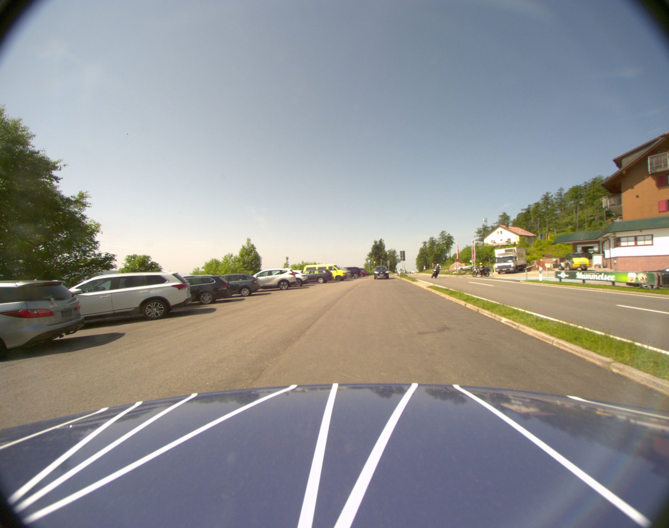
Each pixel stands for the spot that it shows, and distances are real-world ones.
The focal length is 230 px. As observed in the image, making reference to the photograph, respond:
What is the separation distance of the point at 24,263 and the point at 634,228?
167 feet

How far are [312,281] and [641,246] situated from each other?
37.8m

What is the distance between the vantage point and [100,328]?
313 inches

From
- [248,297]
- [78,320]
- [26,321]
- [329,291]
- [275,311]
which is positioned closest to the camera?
[26,321]

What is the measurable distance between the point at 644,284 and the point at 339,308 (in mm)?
14740

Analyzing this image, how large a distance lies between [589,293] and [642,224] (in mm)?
27558

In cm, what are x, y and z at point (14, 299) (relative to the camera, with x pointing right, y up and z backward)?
(-651, -66, -476)

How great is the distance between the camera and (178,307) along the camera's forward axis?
332 inches

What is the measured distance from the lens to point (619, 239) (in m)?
28.5

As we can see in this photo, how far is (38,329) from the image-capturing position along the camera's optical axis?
4882 mm

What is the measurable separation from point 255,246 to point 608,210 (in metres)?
47.8

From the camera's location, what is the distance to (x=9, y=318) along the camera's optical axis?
455 centimetres

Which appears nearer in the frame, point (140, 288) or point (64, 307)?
point (64, 307)

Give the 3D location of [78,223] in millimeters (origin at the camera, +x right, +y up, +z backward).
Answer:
(-12125, 2043, -11064)

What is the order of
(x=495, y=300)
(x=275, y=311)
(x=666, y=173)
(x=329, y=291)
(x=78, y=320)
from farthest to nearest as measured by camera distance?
(x=666, y=173) > (x=329, y=291) > (x=495, y=300) > (x=275, y=311) > (x=78, y=320)

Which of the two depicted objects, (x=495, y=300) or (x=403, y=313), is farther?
(x=495, y=300)

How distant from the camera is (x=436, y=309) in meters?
8.47

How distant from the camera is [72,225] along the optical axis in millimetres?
10205

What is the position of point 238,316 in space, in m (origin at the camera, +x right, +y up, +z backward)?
(-3.55, -1.82, -8.59)

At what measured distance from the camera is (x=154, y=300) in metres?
8.04

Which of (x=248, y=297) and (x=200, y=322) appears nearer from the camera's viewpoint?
(x=200, y=322)

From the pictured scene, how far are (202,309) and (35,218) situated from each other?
674 centimetres

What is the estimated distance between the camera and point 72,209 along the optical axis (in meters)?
11.4
